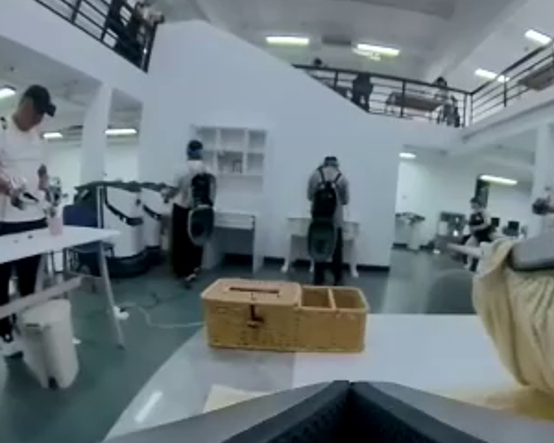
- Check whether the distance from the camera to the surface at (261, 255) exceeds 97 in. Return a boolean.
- True
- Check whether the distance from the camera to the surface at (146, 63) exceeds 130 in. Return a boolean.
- True
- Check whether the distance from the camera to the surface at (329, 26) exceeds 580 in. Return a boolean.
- False
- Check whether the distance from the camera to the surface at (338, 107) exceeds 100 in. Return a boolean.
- True
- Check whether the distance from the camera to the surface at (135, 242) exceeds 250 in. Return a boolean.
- False
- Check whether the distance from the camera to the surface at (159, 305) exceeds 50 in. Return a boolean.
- True
